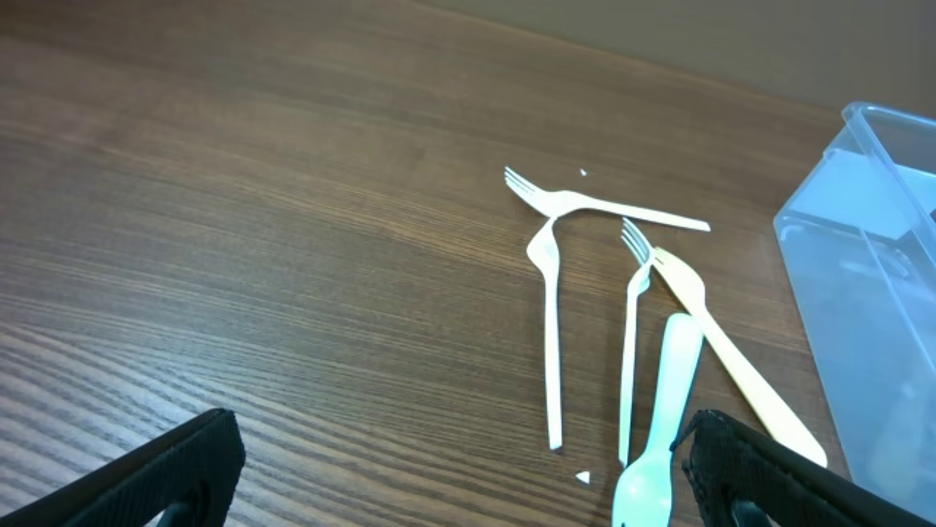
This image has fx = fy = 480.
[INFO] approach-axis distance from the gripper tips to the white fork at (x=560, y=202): 26 centimeters
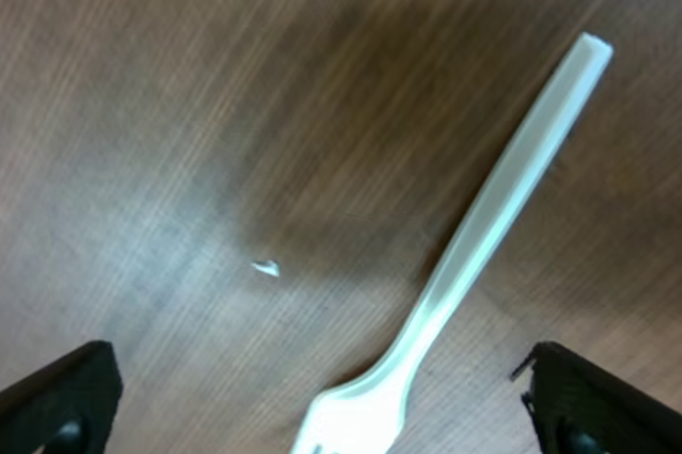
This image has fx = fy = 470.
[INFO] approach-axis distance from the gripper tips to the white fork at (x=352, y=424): 3 centimeters
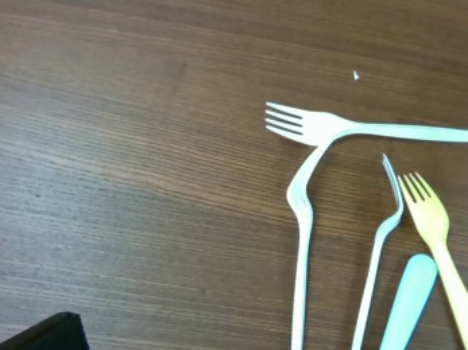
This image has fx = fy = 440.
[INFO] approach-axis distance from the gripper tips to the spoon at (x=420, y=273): 17 centimeters
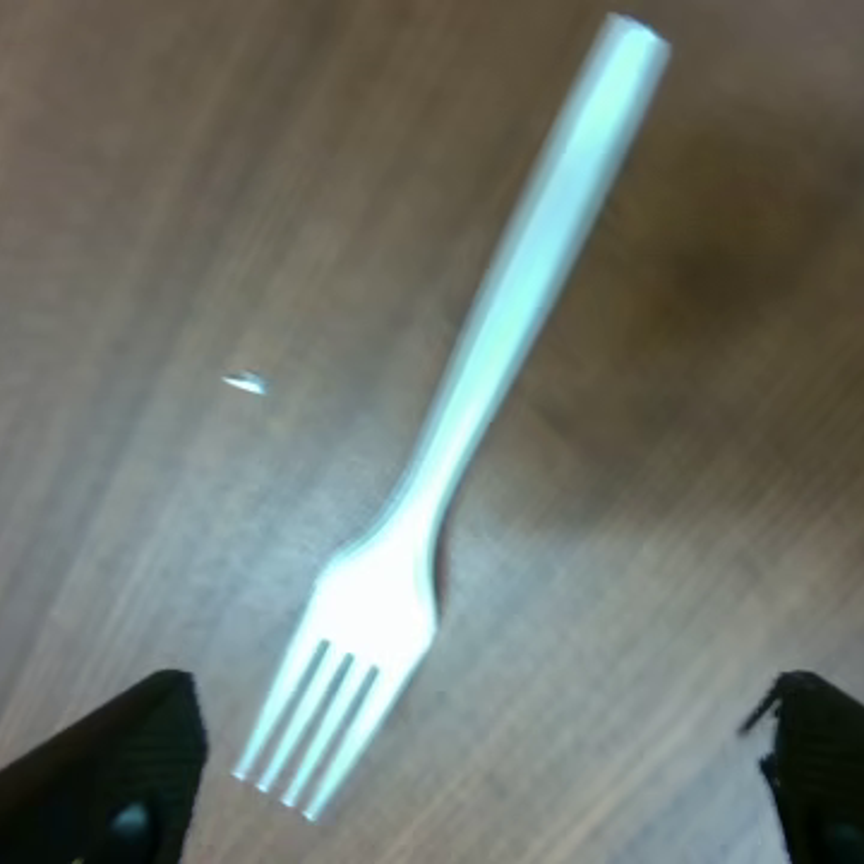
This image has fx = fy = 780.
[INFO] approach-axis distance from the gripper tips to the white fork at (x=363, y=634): 7 centimeters
